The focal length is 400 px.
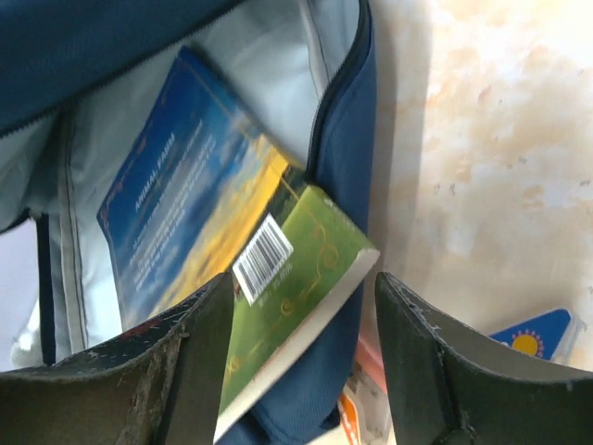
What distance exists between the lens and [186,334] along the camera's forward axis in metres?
0.092

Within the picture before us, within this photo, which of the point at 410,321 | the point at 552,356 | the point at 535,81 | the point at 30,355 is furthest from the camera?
the point at 30,355

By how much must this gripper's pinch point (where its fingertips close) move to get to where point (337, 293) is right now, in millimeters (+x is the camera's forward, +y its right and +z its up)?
(-5, 11, -4)

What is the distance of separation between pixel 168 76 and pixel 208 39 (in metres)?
0.041

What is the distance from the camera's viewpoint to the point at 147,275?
24.5cm

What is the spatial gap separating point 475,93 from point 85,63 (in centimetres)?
14.4

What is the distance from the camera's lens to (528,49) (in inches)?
5.77

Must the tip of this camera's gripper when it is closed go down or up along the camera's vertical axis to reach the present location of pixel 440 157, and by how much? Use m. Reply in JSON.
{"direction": "up", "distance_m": 0.049}

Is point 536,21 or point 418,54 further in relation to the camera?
point 418,54

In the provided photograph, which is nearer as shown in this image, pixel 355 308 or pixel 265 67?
pixel 355 308

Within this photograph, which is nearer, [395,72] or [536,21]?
[536,21]

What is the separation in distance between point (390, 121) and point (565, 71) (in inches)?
2.87

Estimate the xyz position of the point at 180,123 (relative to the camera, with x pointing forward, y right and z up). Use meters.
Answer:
(0.247, -0.070, 0.060)

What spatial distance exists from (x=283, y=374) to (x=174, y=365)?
99 millimetres

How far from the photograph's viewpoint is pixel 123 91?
33.4 cm

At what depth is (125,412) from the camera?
0.062m

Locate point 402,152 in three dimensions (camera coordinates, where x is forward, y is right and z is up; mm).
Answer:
(182, 49, 32)

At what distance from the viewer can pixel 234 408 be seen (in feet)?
0.547

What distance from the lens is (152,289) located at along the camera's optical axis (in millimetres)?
238

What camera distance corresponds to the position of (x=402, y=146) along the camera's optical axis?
0.599ft

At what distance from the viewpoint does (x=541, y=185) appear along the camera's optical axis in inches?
5.45

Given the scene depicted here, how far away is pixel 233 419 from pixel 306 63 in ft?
0.550

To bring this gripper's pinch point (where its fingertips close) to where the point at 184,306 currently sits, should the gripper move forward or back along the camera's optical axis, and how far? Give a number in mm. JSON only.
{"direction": "back", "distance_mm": 40}

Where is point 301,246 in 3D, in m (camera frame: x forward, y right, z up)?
(0.155, 0.002, -0.009)

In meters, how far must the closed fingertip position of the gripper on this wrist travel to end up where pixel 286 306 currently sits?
0.015

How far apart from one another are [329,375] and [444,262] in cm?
6.8

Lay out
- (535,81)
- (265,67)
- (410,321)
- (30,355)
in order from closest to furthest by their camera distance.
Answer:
(410,321) → (535,81) → (265,67) → (30,355)
